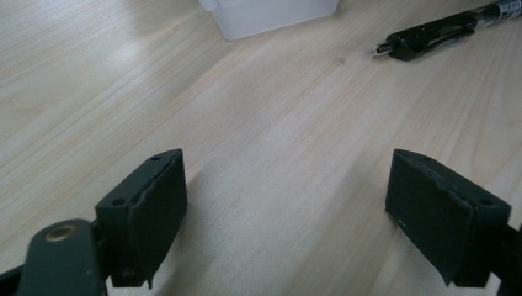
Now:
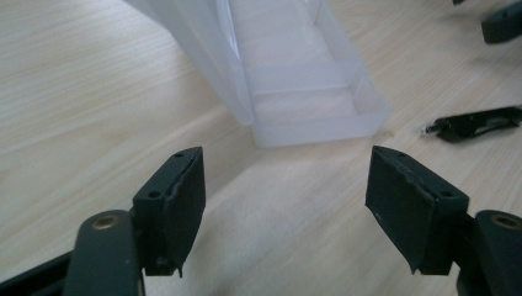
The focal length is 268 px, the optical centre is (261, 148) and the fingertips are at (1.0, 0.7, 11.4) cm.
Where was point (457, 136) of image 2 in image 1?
[410, 50]
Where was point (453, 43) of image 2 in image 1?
out of view
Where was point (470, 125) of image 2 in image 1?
[423, 36]
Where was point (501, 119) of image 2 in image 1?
[455, 26]
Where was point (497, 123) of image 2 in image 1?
[451, 32]
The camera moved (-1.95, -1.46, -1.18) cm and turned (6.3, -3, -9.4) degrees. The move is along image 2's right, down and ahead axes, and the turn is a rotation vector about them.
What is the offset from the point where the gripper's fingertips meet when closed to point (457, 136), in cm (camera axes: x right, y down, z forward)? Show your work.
In image 1: (410, 50)
Lens distortion: small
With the camera's turn undone = (410, 50) rotated by (-6.3, 3, 9.4) degrees = (436, 106)
Parallax in y = 106 - 136 = -30 px
Pixels from centre = 106 - 148 = -42 px
Depth = (focal length * move down - pixels from centre * move ahead) / parallax = (268 * (-1.46) - (-42) * (-1.18)) / (-30) = (-391.28 - 49.56) / (-30) = -440.84 / (-30) = 14.7 cm
Right of the camera ≈ 10.9 cm
Down from the camera ≈ -0.7 cm
From the fingertips = (right, down, depth) - fingertips = (10.9, -0.7, 14.7) - (1.0, 0.7, 11.4) = (9.9, -1.4, 3.3) cm
Between the fingers? no
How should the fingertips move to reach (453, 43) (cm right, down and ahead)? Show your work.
In image 1: out of view, so can't triangulate
Depth ≈ 21.2 cm
Right of the camera ≈ 15.4 cm
Down from the camera ≈ -8.4 cm
From the fingertips = (right, down, depth) - fingertips = (15.4, -8.4, 21.2) - (1.0, 0.7, 11.4) = (14.4, -9.1, 9.8) cm
Between the fingers? no
